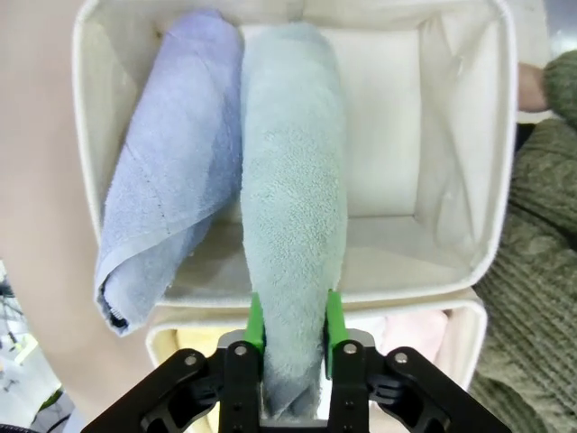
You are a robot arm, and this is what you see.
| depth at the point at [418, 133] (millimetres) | 305 |
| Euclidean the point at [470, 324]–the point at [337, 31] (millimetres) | 293 |
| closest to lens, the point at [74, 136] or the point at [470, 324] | point at [470, 324] |
